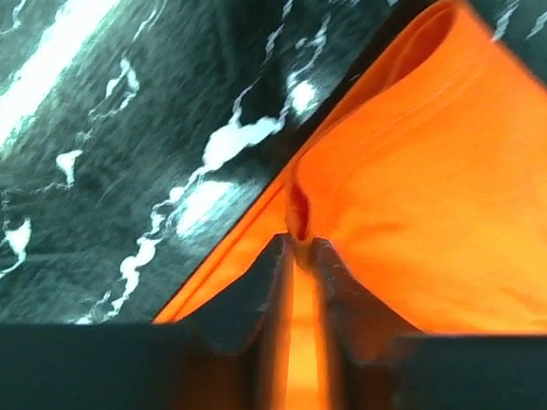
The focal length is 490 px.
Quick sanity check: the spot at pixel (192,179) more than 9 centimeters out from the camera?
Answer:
yes
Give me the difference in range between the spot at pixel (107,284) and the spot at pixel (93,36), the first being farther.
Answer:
~4.3 centimeters
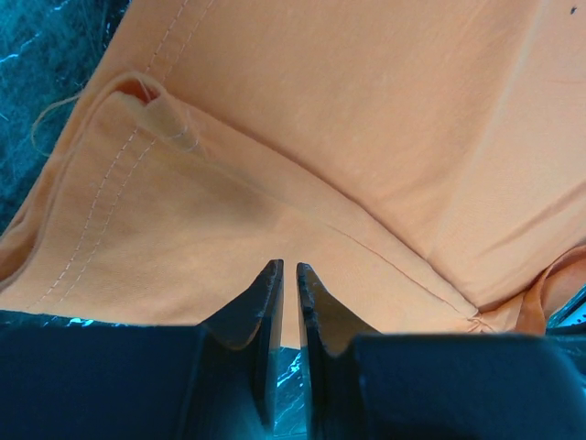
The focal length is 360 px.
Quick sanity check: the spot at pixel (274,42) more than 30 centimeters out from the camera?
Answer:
no
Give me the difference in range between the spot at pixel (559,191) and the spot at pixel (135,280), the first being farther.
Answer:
~14.4 centimeters
